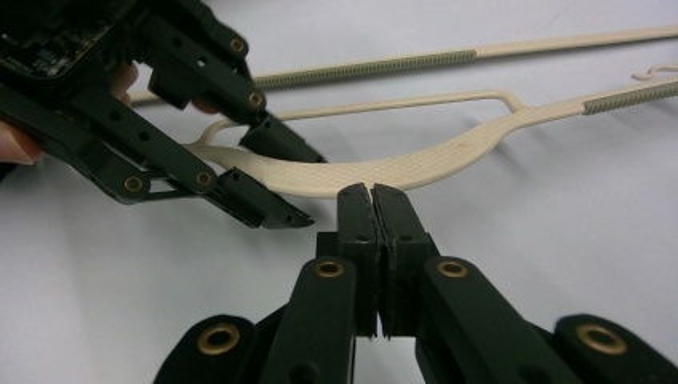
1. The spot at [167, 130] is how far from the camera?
21.7cm
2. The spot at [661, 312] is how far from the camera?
13.5cm
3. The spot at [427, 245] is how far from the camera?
7.5cm
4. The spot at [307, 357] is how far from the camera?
4.9cm
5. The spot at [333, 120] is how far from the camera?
20.5cm
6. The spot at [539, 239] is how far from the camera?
15.5cm
